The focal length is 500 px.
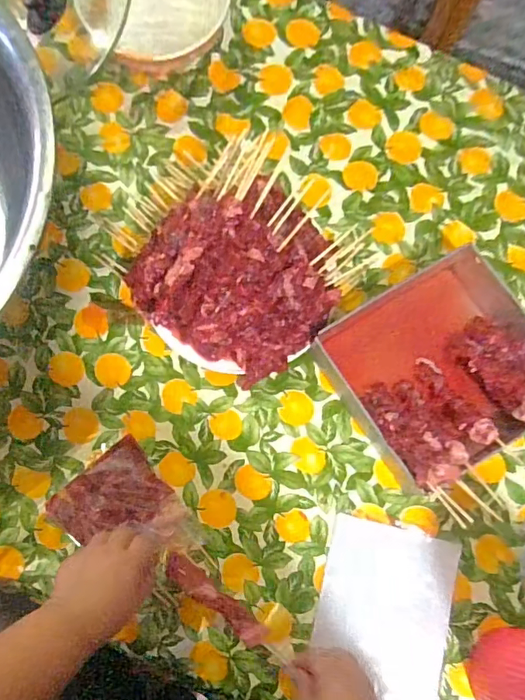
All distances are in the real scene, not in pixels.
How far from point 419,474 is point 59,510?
425 millimetres

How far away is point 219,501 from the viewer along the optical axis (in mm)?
609

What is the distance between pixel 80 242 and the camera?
710mm

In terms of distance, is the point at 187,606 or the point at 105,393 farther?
the point at 105,393

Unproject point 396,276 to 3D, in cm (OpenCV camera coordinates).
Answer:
(16.9, -8.1, 76.1)

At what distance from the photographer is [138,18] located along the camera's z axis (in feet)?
2.49

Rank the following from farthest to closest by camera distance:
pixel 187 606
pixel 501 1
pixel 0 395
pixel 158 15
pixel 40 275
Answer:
1. pixel 501 1
2. pixel 158 15
3. pixel 40 275
4. pixel 0 395
5. pixel 187 606

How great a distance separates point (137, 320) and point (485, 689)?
0.61 m

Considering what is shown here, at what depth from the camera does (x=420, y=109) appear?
2.843ft

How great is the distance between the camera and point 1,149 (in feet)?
2.26

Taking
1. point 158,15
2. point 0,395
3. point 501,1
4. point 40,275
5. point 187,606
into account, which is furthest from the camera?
point 501,1

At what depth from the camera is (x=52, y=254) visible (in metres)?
0.70

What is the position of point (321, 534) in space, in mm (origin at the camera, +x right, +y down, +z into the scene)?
(73, 232, 612)

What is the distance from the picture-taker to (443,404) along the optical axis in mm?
681

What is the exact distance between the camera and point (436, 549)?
62.6cm

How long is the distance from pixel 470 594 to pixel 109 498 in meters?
0.45

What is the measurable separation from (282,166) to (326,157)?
0.06 meters

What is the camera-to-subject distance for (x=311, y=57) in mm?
866

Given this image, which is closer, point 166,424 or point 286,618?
point 286,618

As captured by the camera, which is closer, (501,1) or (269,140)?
(269,140)

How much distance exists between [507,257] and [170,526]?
0.58m

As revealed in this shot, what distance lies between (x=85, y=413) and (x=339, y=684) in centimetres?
42.6

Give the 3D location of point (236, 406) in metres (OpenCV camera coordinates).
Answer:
(-0.036, 0.078, 0.659)
